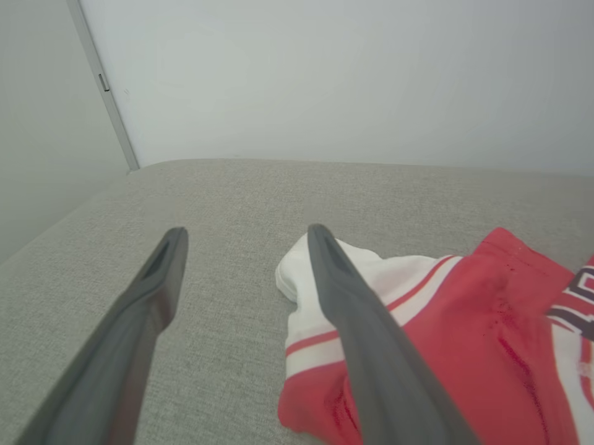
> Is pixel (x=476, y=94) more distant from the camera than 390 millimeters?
yep
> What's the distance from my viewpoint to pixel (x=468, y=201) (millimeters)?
325
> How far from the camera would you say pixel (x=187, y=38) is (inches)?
21.1
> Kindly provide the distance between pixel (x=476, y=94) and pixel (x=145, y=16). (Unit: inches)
23.8
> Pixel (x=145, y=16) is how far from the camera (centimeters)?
52.8
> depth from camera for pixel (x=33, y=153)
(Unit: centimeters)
48.2
